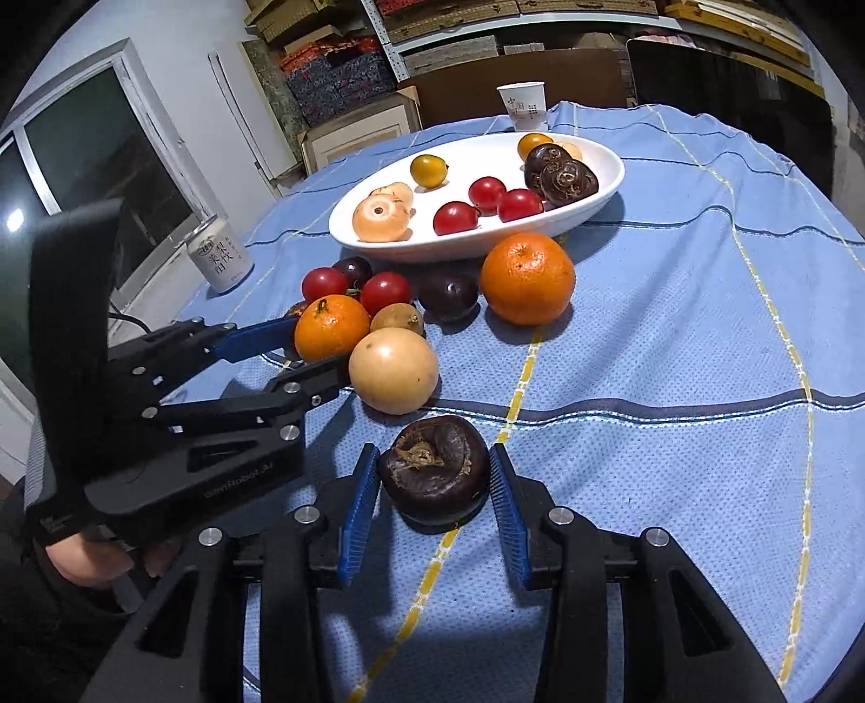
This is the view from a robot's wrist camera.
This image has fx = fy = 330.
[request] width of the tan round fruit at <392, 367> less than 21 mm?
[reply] no
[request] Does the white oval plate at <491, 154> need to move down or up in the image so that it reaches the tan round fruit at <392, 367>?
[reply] down
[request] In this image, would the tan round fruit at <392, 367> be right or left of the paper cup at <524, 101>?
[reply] left
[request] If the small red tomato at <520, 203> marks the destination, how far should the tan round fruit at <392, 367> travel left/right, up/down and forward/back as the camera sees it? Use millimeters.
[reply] right by 73, up by 105 and forward by 51
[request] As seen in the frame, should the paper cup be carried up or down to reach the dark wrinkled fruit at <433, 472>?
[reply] down
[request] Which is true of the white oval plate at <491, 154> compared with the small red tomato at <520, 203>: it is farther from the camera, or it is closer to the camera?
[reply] farther
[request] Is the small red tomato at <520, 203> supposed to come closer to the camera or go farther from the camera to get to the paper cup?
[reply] farther
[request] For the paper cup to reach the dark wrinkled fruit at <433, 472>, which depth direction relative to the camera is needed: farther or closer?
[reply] closer
